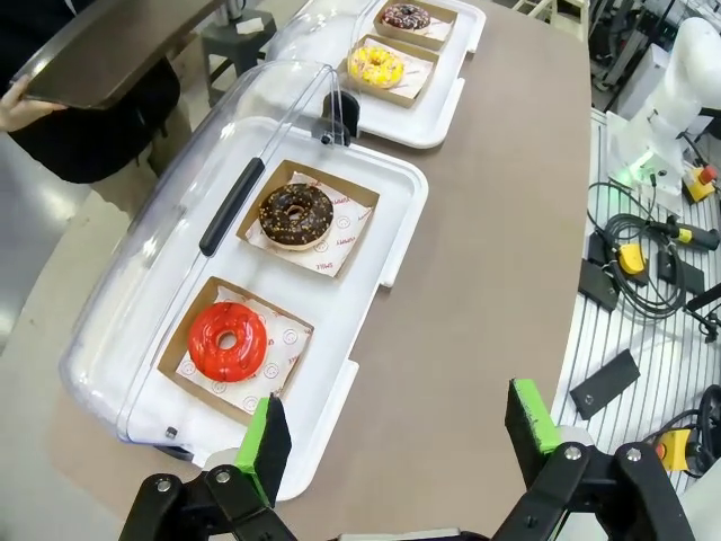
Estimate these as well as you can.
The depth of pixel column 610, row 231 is 28.1 inches.
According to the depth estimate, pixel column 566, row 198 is 22.6 inches from the camera.
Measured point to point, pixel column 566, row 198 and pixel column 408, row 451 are 17.3 inches apart.
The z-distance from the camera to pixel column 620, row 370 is 23.7 inches.
